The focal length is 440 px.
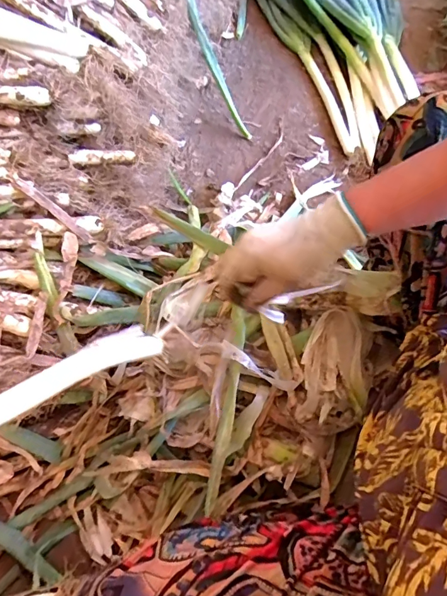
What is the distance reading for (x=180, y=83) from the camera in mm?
1011

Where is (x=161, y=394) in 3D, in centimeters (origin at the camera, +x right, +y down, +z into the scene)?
(-8.7, 13.5, 61.7)

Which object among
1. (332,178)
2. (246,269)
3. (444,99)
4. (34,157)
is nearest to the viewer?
(246,269)

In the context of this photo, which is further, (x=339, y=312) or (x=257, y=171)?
(x=257, y=171)

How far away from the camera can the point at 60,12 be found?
2.545ft

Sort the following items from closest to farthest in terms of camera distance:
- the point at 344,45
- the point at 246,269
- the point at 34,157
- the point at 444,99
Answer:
the point at 246,269 → the point at 444,99 → the point at 34,157 → the point at 344,45

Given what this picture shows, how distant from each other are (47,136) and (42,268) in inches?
8.61

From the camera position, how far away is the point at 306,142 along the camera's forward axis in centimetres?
103.4

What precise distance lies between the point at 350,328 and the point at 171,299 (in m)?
0.258

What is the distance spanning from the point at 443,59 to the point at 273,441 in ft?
3.441

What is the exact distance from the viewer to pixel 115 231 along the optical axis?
2.211 ft

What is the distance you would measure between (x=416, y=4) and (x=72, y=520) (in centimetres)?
154.7

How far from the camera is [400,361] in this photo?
0.507m

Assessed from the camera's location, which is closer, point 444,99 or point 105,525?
point 444,99

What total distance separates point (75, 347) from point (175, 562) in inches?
15.85

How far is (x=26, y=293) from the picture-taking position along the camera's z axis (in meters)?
0.661

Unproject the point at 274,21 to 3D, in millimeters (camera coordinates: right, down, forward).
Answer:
(143, -768, 1225)

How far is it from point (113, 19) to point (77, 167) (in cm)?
35.0

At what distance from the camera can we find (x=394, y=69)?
3.385 ft

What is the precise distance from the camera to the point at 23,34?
995 mm

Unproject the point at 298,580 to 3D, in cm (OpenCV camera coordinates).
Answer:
(5.9, 22.0, 34.3)

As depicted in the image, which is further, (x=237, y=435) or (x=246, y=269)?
(x=237, y=435)

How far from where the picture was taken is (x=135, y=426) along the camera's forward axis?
0.638 m
